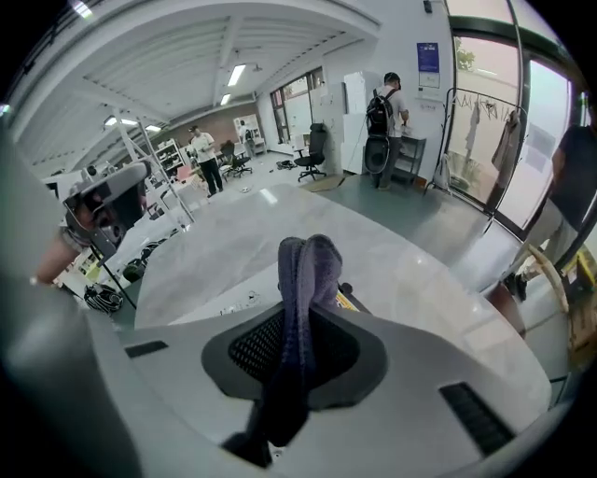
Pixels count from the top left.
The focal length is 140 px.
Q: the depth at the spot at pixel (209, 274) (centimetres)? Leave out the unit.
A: 29.4
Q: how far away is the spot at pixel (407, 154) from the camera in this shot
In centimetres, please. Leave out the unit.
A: 145.5
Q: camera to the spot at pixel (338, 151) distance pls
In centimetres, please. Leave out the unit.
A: 235.4
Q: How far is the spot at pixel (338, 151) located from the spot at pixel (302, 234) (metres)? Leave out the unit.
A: 2.620
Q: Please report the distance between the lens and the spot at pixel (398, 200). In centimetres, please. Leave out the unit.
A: 153.7
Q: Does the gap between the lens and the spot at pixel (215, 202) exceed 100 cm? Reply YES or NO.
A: YES
